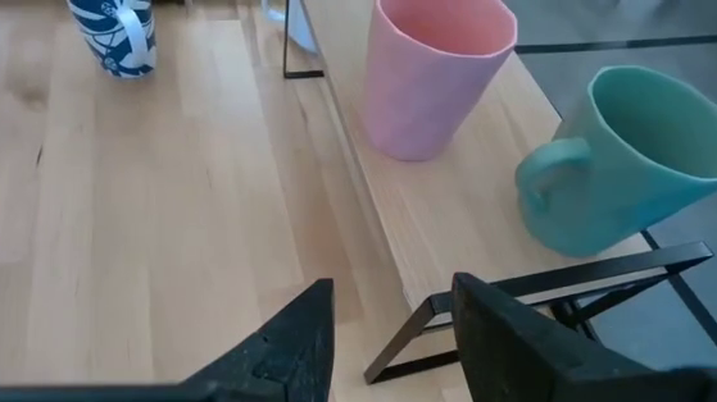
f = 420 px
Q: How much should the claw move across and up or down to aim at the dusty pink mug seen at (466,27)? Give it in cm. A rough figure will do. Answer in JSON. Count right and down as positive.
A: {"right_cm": 7, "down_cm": -8}
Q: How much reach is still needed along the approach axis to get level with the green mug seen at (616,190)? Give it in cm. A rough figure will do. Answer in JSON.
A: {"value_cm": 12}
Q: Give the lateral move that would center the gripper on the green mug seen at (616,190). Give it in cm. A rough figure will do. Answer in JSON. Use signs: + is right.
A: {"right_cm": 13}
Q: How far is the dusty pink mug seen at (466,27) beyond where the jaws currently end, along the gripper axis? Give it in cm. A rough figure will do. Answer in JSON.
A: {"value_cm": 21}
